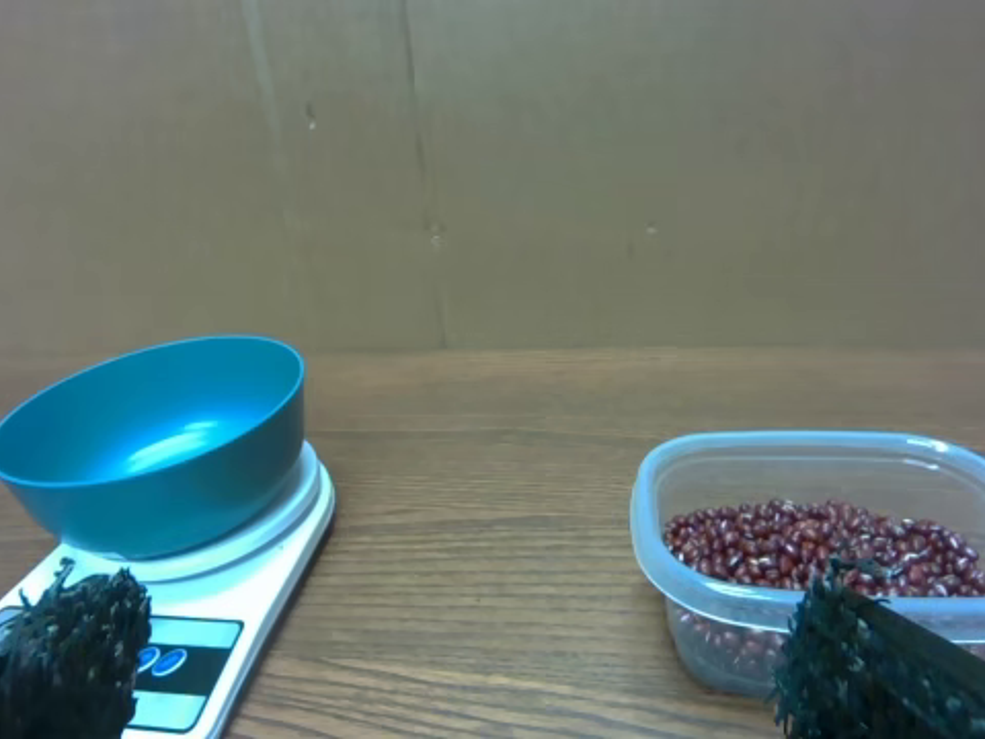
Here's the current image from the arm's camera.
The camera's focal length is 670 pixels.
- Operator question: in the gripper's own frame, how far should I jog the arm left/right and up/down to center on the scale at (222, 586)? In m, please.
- 0.132 m left, 0.175 m down
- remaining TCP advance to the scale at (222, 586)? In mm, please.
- 193 mm
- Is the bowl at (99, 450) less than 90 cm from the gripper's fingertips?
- yes
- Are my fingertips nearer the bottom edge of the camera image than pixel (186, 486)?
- yes
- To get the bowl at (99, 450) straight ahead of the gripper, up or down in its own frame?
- down
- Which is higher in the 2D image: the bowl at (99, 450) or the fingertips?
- the bowl at (99, 450)
